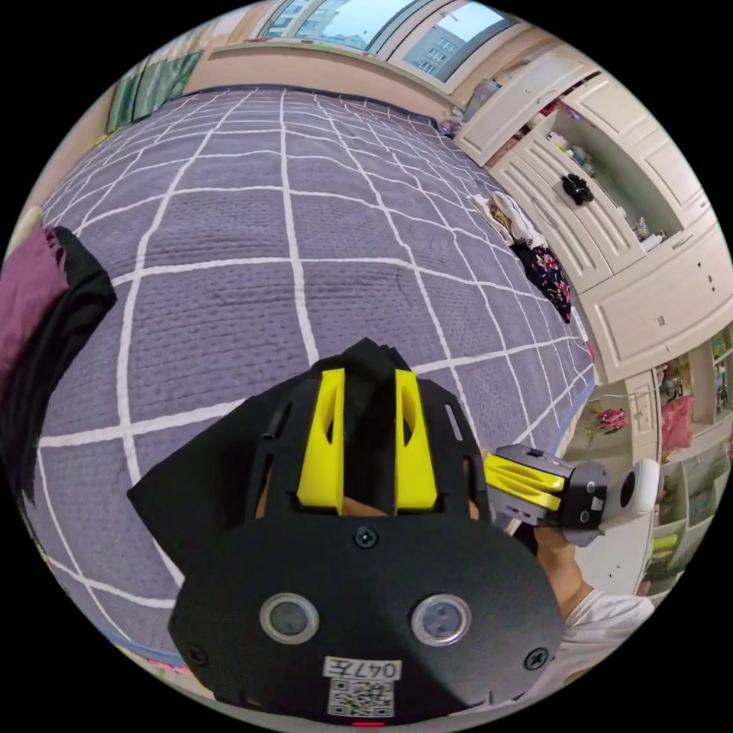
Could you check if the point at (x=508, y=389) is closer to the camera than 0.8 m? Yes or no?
yes
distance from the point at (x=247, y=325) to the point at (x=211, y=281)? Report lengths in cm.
6.5 cm
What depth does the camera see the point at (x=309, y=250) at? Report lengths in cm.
22.6 cm
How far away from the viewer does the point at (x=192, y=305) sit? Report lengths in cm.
15.2 cm
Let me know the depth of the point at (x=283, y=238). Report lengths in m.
0.216 m
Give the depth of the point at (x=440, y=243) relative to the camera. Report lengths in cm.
36.8 cm
